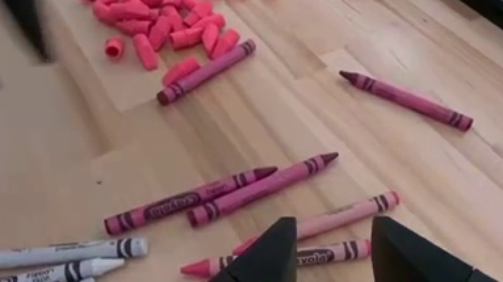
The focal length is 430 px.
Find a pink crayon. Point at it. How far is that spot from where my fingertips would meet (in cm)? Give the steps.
Where the fingertips would meet: at (340, 231), depth ≈ 10.9 cm
Pink crayon: at (307, 168), depth ≈ 23.5 cm
Ahead = object depth - fingertip depth = 23.5 - 10.9 = 12.6 cm
Right of the fingertips ≈ -0.6 cm
Down from the fingertips ≈ -1.3 cm
Total distance = sqrt(ahead^2 + right^2 + down^2) = sqrt(12.6^2 + (-0.6)^2 + (-1.3)^2) = 12.7 cm
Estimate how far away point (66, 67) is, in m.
0.28
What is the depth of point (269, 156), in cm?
24.5
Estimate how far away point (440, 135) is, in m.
0.27
